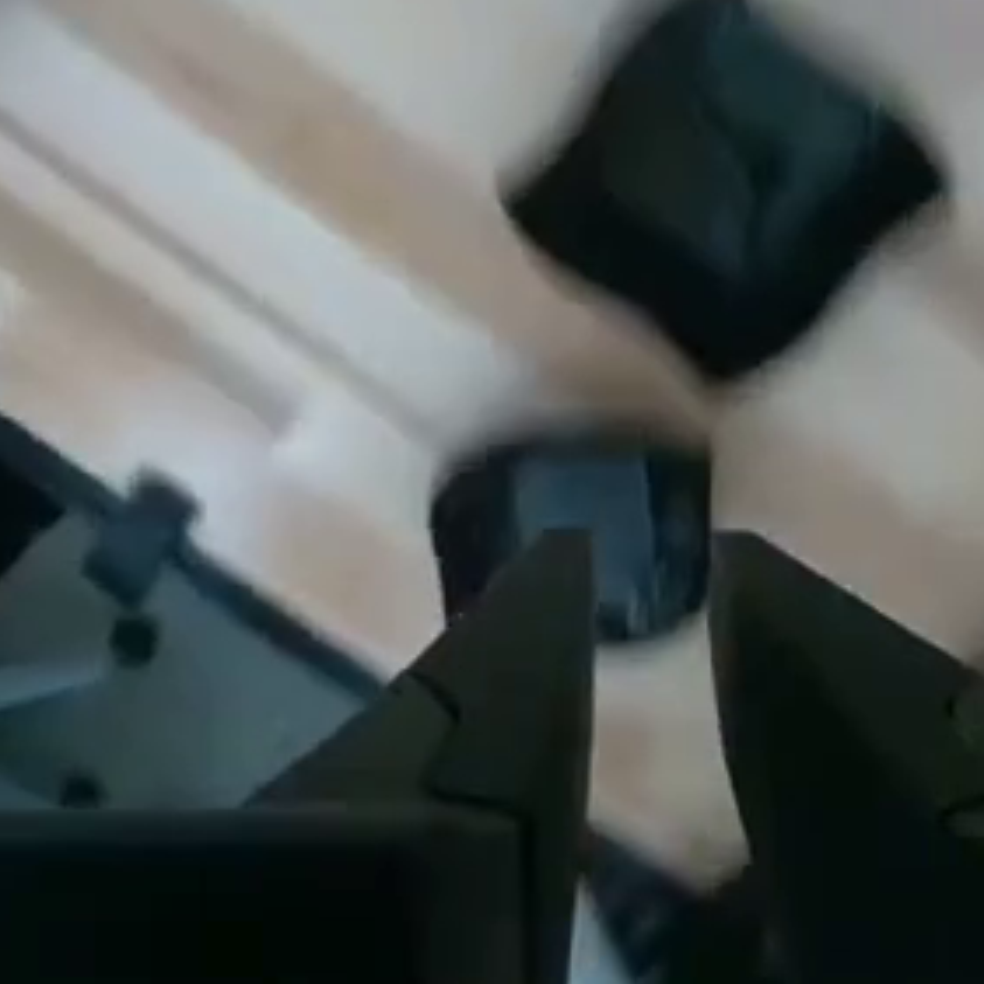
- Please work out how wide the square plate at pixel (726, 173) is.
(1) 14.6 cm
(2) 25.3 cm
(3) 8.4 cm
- (3) 8.4 cm
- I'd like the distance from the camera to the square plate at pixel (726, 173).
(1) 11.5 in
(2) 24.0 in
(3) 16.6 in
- (1) 11.5 in
